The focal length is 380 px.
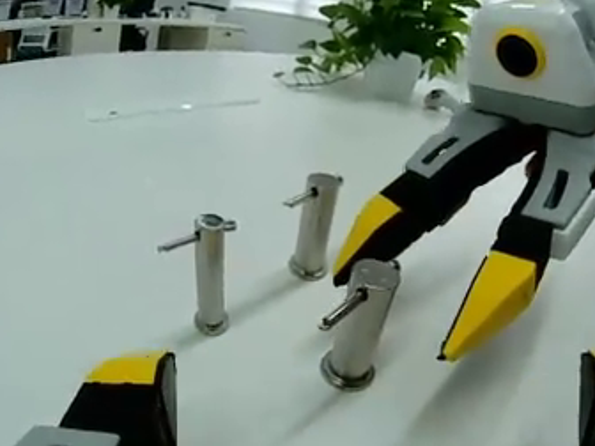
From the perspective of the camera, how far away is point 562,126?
0.489 feet

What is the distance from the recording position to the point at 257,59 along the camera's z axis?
3.608 ft

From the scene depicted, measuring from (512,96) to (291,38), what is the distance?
3.538m

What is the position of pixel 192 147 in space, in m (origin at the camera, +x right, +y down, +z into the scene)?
(-0.117, -0.079, 0.396)

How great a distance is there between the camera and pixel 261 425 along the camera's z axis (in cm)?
14.7

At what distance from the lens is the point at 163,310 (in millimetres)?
196

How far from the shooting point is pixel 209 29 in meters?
2.893

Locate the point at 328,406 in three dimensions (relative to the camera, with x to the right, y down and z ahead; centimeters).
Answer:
(1.1, 8.5, 16.0)

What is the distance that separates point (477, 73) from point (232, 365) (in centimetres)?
19.5

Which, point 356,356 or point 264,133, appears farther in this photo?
point 264,133

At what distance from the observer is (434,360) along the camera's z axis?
0.191 metres

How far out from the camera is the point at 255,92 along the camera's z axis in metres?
0.678

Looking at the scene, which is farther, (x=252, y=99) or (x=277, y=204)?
(x=252, y=99)

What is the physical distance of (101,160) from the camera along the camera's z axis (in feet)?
1.099

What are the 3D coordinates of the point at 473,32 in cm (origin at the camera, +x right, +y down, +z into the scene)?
(8.6, -9.7, 15.7)

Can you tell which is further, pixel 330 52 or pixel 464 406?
pixel 330 52

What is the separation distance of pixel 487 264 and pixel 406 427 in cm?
8.6

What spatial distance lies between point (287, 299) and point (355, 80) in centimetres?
94.7

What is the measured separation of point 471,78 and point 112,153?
33.7 centimetres

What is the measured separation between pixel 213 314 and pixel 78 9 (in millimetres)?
5267

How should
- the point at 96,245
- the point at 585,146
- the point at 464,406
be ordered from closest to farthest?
the point at 585,146 → the point at 464,406 → the point at 96,245

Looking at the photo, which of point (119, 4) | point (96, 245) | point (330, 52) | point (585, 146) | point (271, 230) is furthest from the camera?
point (119, 4)

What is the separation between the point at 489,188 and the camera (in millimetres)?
450
